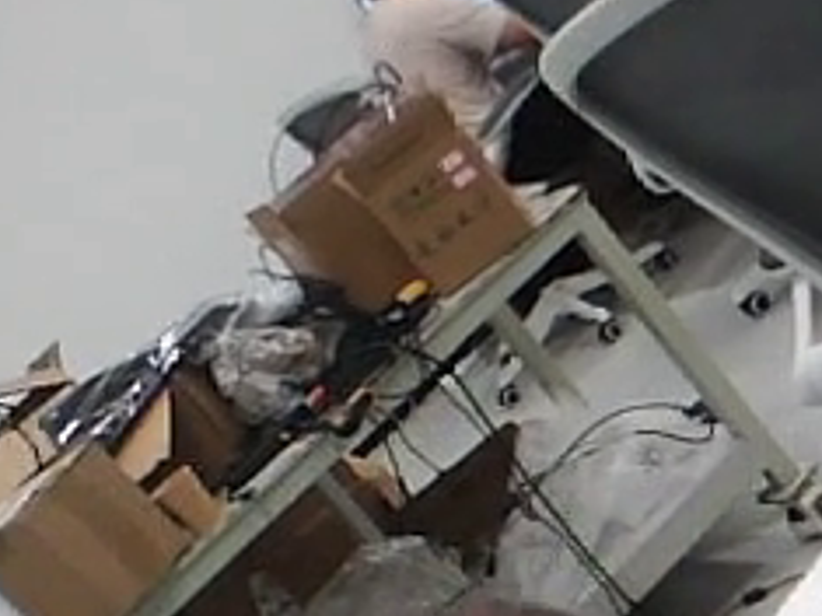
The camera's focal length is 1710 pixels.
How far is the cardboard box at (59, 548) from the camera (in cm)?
248.5
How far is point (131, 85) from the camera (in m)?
4.189
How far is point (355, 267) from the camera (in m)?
2.739
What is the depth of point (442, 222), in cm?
266.9
